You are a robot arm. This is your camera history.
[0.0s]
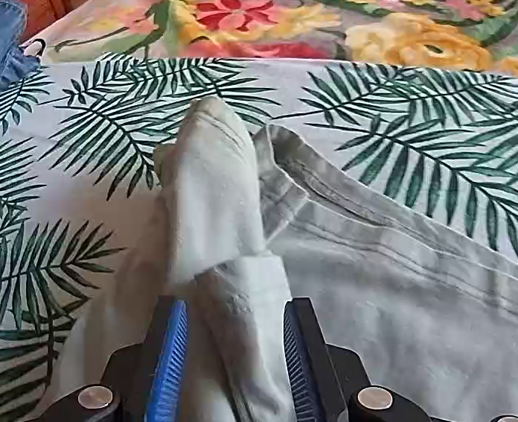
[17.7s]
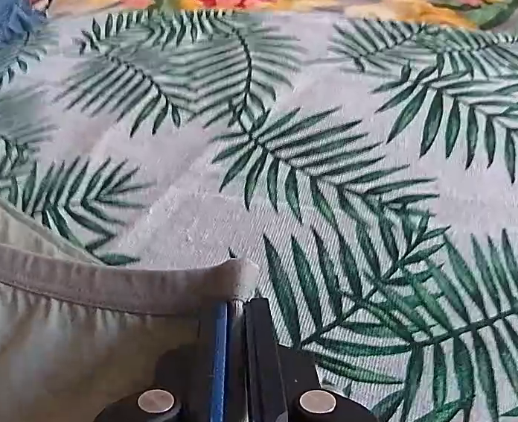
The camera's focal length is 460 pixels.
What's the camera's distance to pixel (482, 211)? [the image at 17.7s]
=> Roughly 18.6 cm.
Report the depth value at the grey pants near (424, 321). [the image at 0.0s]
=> Roughly 17.1 cm.
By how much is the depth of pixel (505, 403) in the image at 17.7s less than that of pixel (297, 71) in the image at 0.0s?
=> 19.2 cm.
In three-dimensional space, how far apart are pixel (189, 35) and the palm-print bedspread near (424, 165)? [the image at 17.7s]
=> Roughly 19.9 cm.
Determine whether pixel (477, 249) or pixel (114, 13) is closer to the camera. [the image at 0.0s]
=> Pixel (477, 249).
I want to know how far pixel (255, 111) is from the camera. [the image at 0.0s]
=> Roughly 28.8 cm.
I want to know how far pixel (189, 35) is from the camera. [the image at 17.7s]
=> Roughly 32.0 cm.
